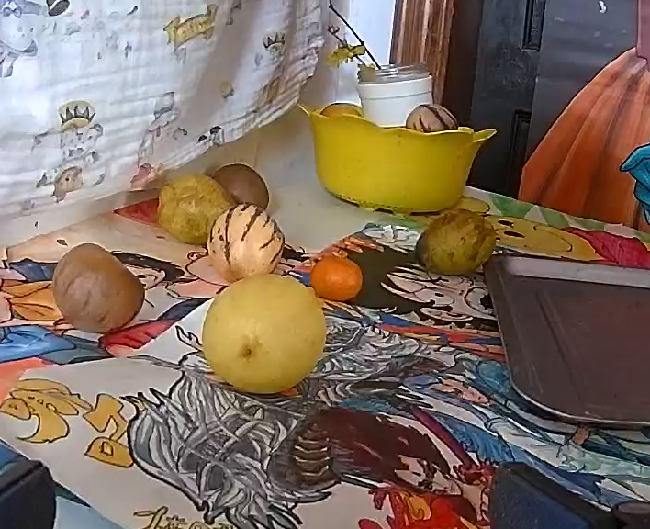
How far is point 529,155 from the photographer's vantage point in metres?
1.05

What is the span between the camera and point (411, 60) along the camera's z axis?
0.86 meters

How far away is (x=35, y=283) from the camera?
0.39 metres

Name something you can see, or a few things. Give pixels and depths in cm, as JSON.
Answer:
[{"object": "big yellow lemon", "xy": [264, 333], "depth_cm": 28.7}, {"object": "striped cream melon", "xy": [244, 241], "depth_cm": 43.3}, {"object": "yellow bowl", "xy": [396, 166], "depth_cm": 68.5}, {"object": "green mango", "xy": [455, 241], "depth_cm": 52.1}, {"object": "brown kiwi", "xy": [97, 287], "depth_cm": 33.0}, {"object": "white jar", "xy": [396, 93], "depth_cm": 69.2}]

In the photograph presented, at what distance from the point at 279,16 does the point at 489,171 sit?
53.7cm

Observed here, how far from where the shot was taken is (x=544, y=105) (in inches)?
40.04

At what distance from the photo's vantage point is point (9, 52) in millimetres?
341

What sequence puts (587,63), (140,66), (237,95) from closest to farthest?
(140,66) → (237,95) → (587,63)

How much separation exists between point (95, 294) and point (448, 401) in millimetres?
181

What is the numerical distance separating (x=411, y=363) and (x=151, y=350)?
0.451 ft

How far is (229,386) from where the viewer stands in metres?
0.31

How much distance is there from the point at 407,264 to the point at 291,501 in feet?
1.22

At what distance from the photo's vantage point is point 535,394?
1.074 feet

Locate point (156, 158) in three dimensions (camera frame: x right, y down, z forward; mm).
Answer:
(-132, -84, 522)

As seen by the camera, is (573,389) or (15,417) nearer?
(15,417)

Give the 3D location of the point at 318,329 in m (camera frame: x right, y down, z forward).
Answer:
(-0.003, 0.029, 0.308)

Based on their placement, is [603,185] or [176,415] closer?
[176,415]

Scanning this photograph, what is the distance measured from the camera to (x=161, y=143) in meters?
0.52
